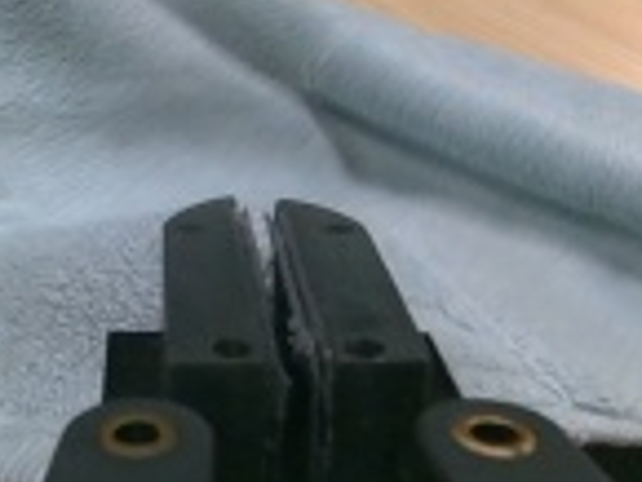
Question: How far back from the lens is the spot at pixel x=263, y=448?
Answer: 3.1 inches.

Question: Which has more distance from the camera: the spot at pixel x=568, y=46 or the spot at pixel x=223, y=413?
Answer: The spot at pixel x=568, y=46.

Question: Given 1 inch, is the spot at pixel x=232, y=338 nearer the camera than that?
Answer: no

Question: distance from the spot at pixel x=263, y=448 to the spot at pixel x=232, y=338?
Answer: It comes to 0.4 inches.

